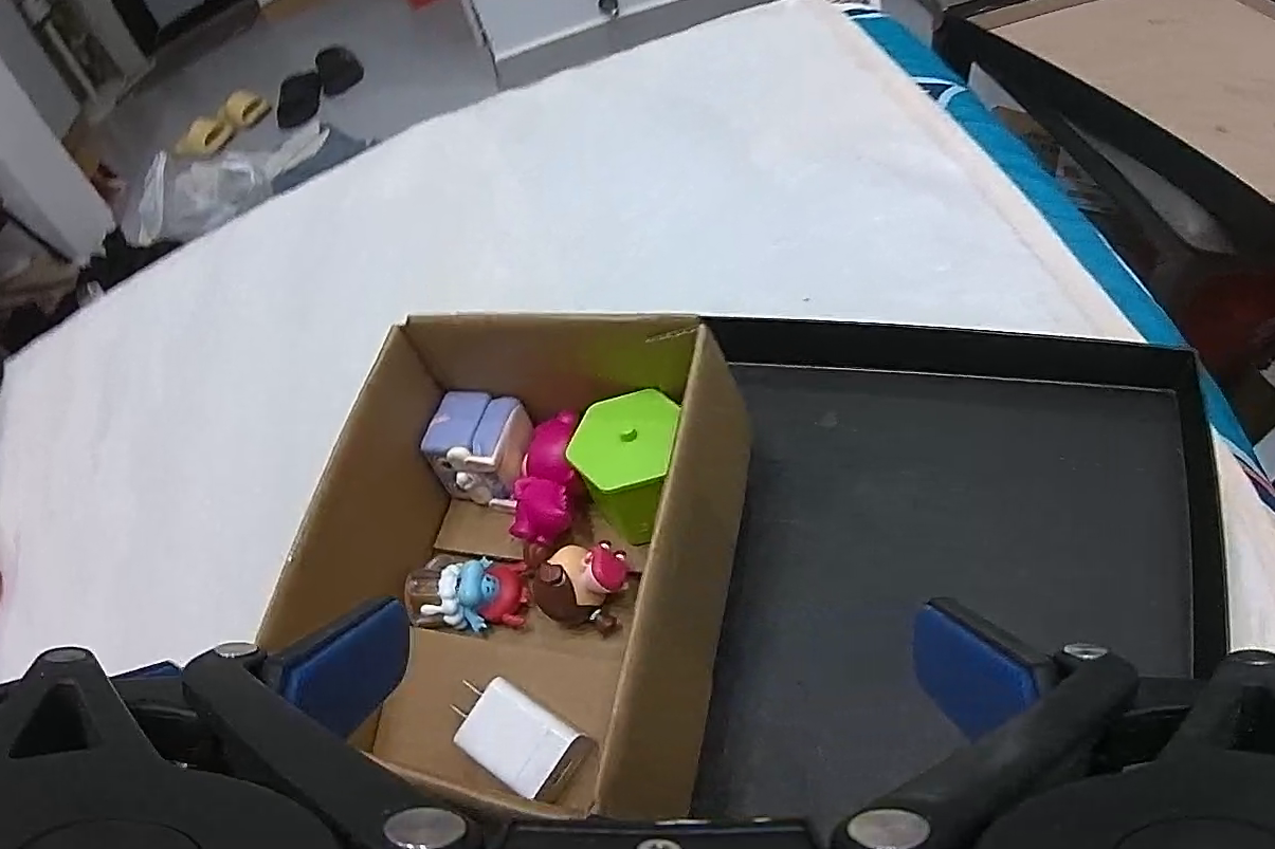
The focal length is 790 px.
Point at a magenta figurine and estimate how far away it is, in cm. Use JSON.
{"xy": [545, 484], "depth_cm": 35.9}
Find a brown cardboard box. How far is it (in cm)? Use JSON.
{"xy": [634, 690], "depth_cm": 23.8}
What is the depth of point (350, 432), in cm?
32.7
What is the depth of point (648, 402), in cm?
35.0
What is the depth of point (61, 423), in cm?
57.4
